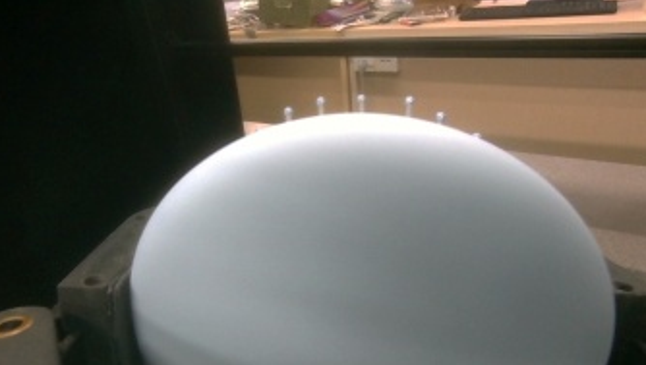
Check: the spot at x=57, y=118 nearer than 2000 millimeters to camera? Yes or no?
yes
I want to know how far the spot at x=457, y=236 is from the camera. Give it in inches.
roughly 2.5 inches
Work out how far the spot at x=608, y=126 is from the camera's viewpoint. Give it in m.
roughly 1.390 meters
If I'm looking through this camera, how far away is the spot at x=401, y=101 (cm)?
roughly 167.4 centimeters
